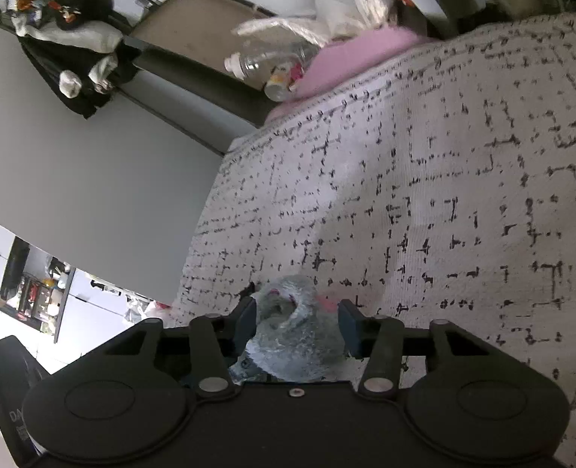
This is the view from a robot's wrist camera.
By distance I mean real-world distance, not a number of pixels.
How far is pixel (174, 251) away from pixel (408, 11)? A rough figure will do.

1426 mm or so.

As seen in the photo, which lies farther from the camera: pixel (174, 251) or pixel (408, 11)?

Pixel (174, 251) is the more distant one.

Give me the range from the camera to pixel (431, 38). A rough figure will do.

The depth is 303 mm.

Does pixel (154, 108) fall at a range of less than 600 mm from the camera?

No.

Quick one: depth of pixel (100, 286)? A rough figure will do.

Somewhere near 1378 mm.

Which of pixel (496, 169) and pixel (101, 203) is at the front, depth-wise?

That would be pixel (496, 169).

Pixel (100, 286) and pixel (154, 108): distance? A rough figure will do.

Around 1064 mm.

